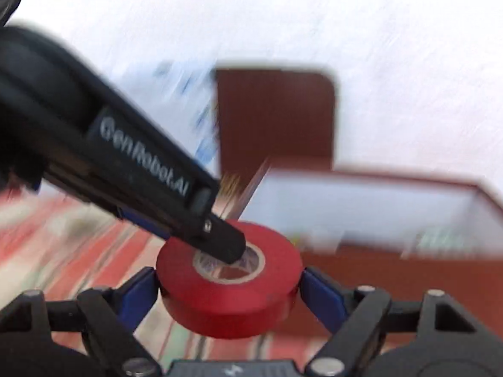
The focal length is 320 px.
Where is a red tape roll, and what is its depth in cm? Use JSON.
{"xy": [229, 289], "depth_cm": 11.7}
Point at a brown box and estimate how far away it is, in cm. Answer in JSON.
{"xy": [439, 272], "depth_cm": 18.5}
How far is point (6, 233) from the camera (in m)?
0.423
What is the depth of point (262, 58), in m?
0.505
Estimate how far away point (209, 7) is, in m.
0.486
